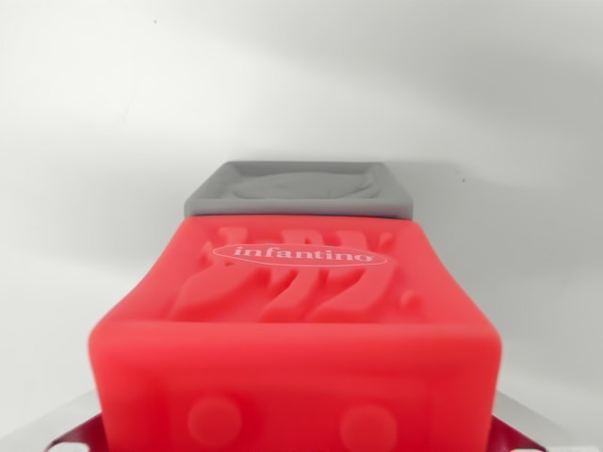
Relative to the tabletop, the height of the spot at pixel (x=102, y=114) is 0.000 meters.
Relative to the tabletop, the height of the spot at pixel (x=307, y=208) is 0.051 meters.
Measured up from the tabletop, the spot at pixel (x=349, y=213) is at 0.050 meters.
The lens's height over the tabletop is 0.161 meters.
